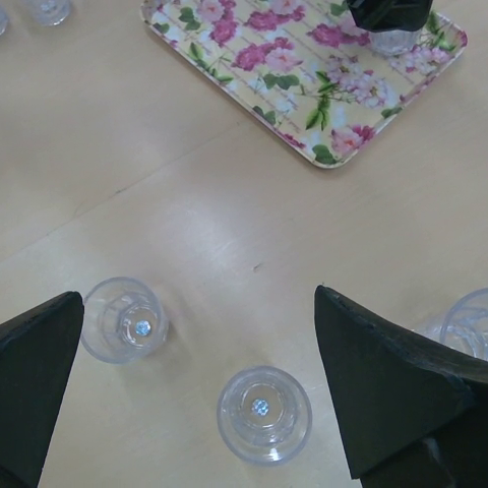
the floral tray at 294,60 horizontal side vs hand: Right.
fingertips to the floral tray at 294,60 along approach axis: 34.0 centimetres.
